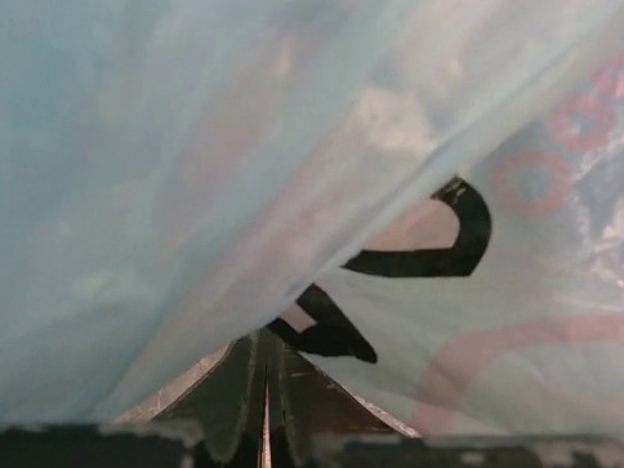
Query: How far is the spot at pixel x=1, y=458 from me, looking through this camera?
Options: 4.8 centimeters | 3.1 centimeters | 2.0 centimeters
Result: 3.1 centimeters
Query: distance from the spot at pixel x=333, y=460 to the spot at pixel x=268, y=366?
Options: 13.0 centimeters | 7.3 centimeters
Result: 7.3 centimeters
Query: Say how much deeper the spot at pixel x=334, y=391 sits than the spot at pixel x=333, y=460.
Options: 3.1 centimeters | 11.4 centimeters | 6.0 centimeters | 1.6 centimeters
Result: 6.0 centimeters
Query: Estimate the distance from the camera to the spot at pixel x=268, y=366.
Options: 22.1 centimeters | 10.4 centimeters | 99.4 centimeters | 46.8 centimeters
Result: 10.4 centimeters
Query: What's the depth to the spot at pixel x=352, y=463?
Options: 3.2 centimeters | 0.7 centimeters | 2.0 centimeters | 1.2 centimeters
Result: 3.2 centimeters
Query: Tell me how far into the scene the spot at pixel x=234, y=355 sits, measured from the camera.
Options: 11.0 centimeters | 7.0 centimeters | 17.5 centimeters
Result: 11.0 centimeters
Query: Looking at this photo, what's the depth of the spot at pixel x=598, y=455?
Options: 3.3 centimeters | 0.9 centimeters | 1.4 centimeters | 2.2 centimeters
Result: 3.3 centimeters
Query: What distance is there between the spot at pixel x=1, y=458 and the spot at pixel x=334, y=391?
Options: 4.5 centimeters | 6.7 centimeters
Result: 6.7 centimeters
